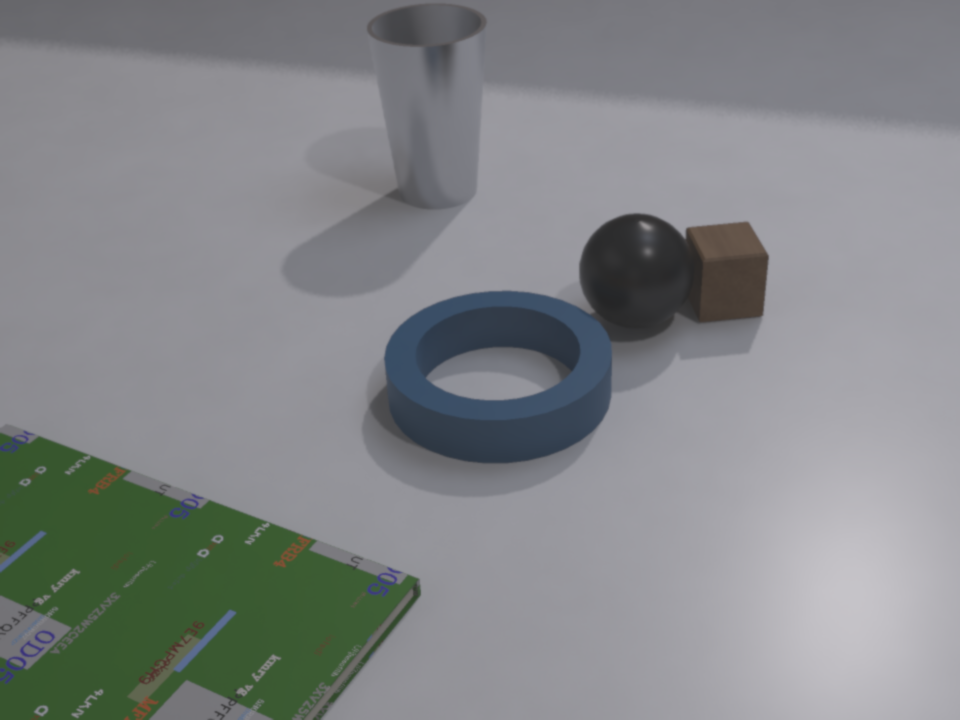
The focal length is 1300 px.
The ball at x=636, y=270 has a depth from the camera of 61 cm.
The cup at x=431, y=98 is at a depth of 72 cm.
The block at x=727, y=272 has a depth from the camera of 64 cm.
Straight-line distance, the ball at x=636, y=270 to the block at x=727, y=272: 5 cm.
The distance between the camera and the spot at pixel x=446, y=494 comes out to 55 cm.
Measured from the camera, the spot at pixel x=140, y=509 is 54 cm away.
